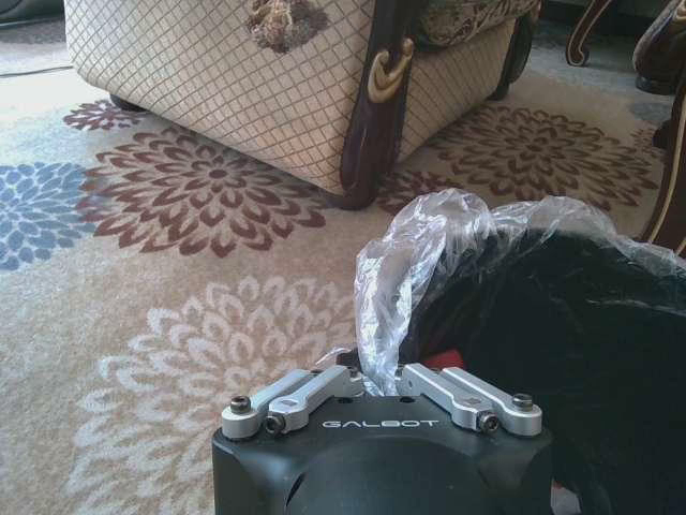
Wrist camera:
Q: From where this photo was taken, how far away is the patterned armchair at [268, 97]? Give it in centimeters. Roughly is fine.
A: 78 centimeters
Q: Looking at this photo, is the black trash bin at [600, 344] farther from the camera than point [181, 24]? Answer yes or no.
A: no
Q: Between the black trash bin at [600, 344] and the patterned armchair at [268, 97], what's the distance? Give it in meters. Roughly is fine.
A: 0.70 meters
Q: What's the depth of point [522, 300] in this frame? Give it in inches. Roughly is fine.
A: 10 inches
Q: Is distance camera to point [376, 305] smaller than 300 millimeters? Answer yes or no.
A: yes
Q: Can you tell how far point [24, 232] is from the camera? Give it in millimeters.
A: 771 millimeters
